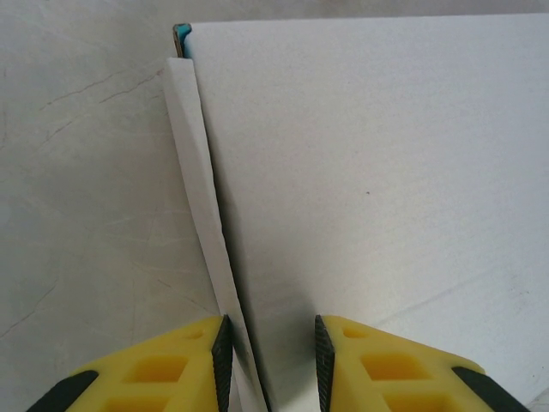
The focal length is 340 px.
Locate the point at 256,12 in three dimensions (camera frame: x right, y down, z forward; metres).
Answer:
(-0.005, -0.065, 0.112)

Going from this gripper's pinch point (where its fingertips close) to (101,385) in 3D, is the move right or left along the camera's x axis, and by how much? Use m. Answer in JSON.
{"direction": "left", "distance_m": 0.030}

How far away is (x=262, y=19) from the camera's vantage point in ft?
0.369

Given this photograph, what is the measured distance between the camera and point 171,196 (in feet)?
0.339

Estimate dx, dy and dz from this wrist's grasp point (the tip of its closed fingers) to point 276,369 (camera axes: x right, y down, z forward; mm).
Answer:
(1, 11, 2)

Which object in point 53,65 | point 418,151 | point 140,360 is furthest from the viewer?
point 418,151

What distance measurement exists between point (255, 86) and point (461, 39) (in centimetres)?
10.9

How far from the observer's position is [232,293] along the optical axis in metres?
0.096

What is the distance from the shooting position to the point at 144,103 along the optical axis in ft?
0.324

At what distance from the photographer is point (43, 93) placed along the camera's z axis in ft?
0.289

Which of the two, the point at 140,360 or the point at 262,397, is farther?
the point at 262,397

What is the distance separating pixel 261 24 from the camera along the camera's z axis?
0.108 m

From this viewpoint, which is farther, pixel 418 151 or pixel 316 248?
pixel 418 151

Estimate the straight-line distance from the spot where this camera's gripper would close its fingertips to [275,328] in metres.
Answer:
0.002

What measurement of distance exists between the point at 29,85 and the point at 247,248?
2.83 inches

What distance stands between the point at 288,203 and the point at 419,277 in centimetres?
6.0

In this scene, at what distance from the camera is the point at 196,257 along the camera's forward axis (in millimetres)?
107

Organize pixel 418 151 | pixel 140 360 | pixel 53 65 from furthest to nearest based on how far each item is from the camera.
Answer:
pixel 418 151 > pixel 53 65 > pixel 140 360

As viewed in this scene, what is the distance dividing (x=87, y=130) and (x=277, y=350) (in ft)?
0.266

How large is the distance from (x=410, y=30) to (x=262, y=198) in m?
0.099

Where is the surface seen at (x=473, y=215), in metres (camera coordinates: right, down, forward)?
(0.083, 0.003, 0.135)

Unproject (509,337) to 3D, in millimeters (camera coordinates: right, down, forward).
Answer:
(105, 57, 146)

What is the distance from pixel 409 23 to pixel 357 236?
9.3 cm

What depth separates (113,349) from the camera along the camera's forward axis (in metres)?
0.098

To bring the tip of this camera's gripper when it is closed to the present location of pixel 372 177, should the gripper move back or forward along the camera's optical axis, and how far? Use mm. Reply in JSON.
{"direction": "forward", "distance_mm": 22}

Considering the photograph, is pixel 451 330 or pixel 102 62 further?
pixel 451 330

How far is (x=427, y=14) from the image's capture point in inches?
5.63
